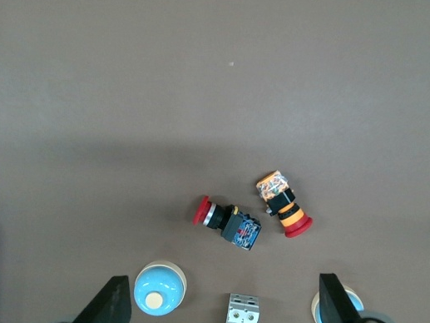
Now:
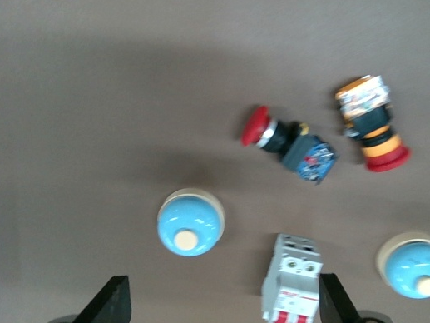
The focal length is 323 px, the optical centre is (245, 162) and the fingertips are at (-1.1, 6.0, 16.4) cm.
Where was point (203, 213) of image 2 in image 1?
[168, 279]
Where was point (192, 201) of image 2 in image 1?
[159, 270]
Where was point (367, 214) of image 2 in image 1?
[295, 272]
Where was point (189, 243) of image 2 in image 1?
[156, 303]
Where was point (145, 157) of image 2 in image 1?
[125, 238]
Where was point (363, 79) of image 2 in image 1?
[272, 173]
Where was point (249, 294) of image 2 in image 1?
out of view
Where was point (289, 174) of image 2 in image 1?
[229, 244]
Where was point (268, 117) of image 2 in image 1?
[209, 203]
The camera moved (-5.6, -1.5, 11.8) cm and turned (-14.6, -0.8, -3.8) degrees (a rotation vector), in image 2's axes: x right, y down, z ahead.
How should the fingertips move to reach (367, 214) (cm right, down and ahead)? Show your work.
Match in image 1: (295, 272)
Lens distortion: small
Corrected for the turn = (295, 272) rotated by (14.6, 0.8, 3.8) degrees = (293, 189)
Disparity in x = 293 - 367 = -74 px
Pixels from centre = 293 - 245 = 48 px
Depth = (focal length × move right - pixels from centre × move ahead) / disparity = (323 × (-5.6) - 48 × 11.8) / (-74) = (-1808.8 - 566.4) / (-74) = -2375.2 / (-74) = 32.1 cm
Right of the camera = (x - centre x) × depth / focal length = (367 - 245) × 32.1 / 323 = 12.1 cm
Down from the camera = (y - centre y) × depth / focal length = (214 - 162) × 32.1 / 323 = 5.2 cm
Offset = (right, down, depth) - fingertips = (12.1, 5.2, 32.1) - (-1.1, 6.0, 16.4) = (13.2, -0.8, 15.7) cm
Between the fingers? no
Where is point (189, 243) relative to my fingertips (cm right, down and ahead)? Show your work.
Match in image 1: (156, 303)
Lens distortion: small
Corrected for the turn = (156, 303) rotated by (14.6, 0.8, 3.8) degrees = (161, 207)
Disparity in y = 207 - 243 = -36 px
Pixels from centre = 207 - 162 = 45 px
Depth = (focal length × move down - pixels from centre × move ahead) / disparity = (323 × (-1.5) - 45 × 11.8) / (-36) = (-484.5 - 531) / (-36) = -1015.5 / (-36) = 28.2 cm
Right of the camera = (x - centre x) × depth / focal length = (189 - 245) × 28.2 / 323 = -4.9 cm
Down from the camera = (y - centre y) × depth / focal length = (243 - 162) × 28.2 / 323 = 7.1 cm
Offset = (right, down, depth) - fingertips = (-4.9, 7.1, 28.2) - (-1.1, 6.0, 16.4) = (-3.8, 1.1, 11.8) cm
Between the fingers? no
